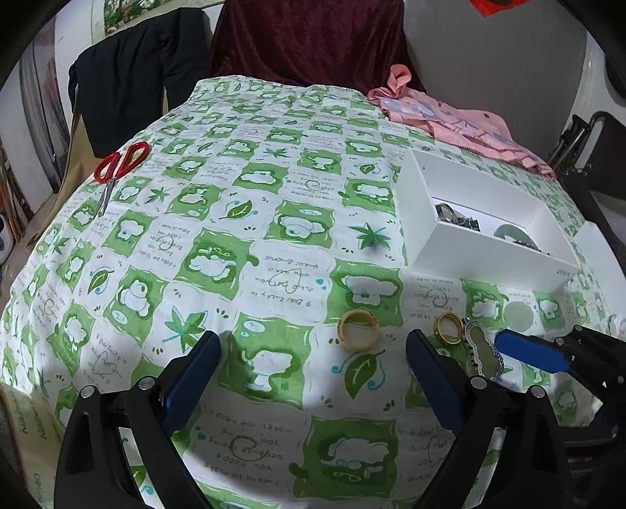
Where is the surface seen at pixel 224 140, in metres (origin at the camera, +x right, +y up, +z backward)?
(-0.107, 0.151, -0.245)

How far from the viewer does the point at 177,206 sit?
0.555 feet

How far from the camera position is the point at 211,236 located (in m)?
0.152

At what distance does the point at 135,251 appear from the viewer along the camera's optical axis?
13.9 centimetres

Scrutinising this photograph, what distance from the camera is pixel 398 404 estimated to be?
0.100m

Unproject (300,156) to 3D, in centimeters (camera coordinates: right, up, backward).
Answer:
(-1.4, 11.2, -22.6)

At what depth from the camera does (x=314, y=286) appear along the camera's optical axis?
13.7 centimetres

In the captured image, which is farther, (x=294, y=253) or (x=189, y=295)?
(x=294, y=253)

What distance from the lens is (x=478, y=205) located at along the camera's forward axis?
0.199m

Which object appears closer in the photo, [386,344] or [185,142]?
[386,344]

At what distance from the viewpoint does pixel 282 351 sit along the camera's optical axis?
0.113 m

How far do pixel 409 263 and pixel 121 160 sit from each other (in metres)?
0.351

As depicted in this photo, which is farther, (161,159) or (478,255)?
(161,159)

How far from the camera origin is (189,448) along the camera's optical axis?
0.078 metres

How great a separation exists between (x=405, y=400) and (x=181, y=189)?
0.745 ft

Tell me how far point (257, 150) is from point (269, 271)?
0.158 meters

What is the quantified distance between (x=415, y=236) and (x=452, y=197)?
0.098 m
